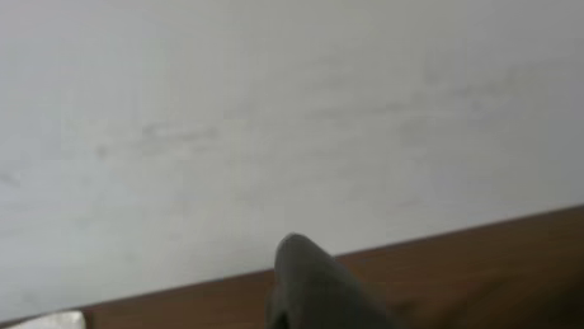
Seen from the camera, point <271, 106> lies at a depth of 29.6 cm.
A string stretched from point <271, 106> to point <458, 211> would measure 20.3 cm.
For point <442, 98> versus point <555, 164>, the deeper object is point <555, 164>.
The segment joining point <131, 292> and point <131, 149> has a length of 14.3 cm.
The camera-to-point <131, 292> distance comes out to 36.3 cm.
